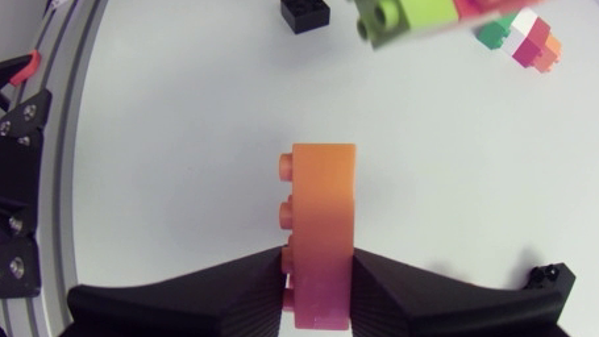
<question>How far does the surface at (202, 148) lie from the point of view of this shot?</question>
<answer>7.7 in</answer>
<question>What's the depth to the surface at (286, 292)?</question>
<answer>4.5 in</answer>
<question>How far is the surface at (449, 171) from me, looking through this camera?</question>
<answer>7.3 in</answer>
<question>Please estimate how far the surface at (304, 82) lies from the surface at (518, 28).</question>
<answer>8.2 in</answer>
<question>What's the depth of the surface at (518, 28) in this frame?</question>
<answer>7.9 in</answer>
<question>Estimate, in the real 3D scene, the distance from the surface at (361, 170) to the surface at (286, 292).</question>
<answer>3.9 in</answer>
